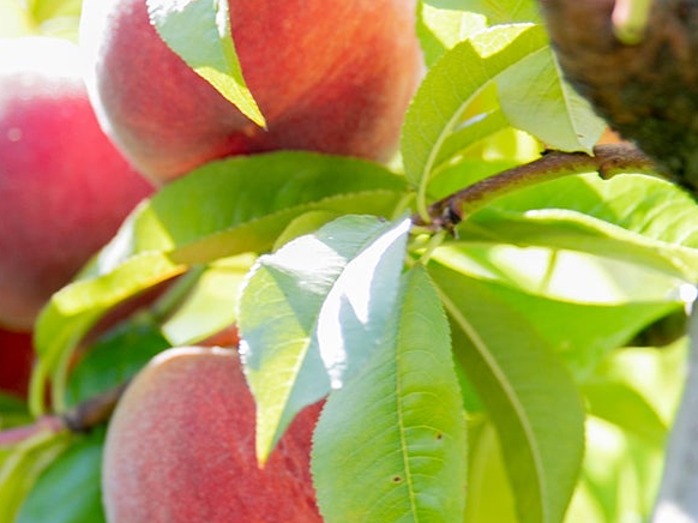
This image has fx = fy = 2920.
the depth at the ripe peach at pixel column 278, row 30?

It's roughly 61.6 centimetres from the lens.

